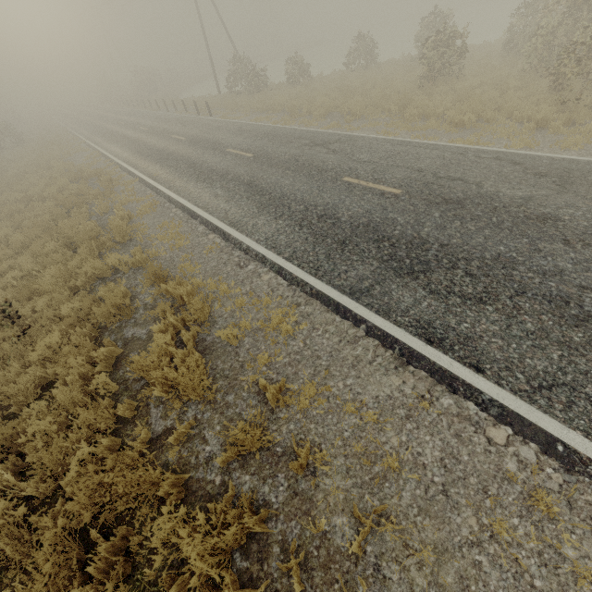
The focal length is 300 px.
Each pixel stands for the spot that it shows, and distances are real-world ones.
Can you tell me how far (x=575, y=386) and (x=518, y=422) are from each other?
83 cm

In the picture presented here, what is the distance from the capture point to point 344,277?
5.68 m

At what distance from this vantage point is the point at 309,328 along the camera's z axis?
5168 mm

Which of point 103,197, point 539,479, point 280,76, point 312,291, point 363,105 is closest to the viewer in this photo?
point 539,479

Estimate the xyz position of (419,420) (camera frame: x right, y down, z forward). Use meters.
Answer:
(1.55, 1.56, 3.72)

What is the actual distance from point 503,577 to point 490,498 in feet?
1.95

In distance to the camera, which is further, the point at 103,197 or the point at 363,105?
the point at 363,105

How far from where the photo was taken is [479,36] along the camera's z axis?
2944 centimetres

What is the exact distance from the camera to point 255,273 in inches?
261

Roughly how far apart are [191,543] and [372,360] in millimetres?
3045

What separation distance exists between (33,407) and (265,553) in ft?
16.4

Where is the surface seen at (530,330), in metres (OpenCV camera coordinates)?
(3.23, 0.48, 4.08)

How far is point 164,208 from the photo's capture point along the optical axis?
10.6 metres

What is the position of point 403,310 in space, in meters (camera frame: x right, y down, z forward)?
(1.76, 0.23, 4.82)

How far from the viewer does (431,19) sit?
64.4 feet

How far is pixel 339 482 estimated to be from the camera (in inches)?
134

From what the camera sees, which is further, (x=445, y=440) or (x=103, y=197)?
(x=103, y=197)

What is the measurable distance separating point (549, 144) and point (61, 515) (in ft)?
43.3

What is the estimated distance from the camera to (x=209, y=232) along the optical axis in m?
8.49

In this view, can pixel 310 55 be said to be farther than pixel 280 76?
Yes

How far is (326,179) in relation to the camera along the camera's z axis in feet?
29.4

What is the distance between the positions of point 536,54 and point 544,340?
15785mm

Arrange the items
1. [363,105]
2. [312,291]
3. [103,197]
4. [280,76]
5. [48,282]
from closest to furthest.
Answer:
[312,291]
[48,282]
[103,197]
[363,105]
[280,76]
